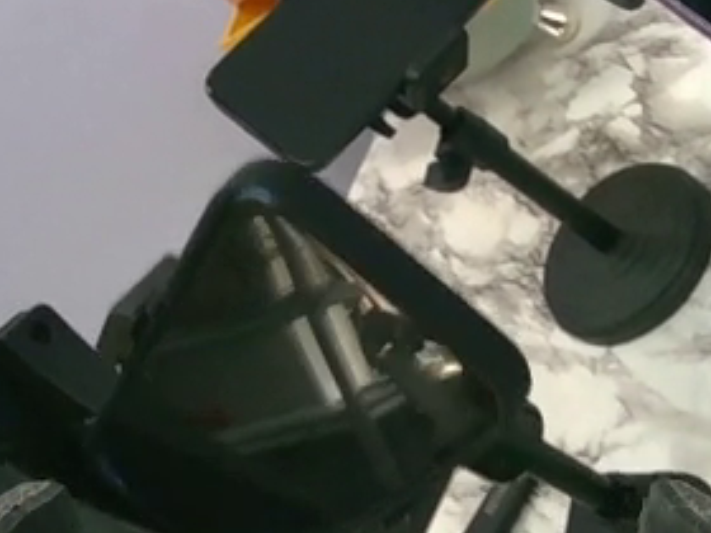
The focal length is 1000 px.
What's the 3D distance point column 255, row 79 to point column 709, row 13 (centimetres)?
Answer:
About 19.6 cm
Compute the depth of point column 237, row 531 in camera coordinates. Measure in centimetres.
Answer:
About 26.9 cm
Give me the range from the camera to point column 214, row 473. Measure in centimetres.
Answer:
About 25.9 cm
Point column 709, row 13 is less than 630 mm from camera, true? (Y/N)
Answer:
Y
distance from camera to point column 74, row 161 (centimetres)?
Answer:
About 82.5 cm
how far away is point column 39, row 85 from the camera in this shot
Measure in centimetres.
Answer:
About 80.5 cm
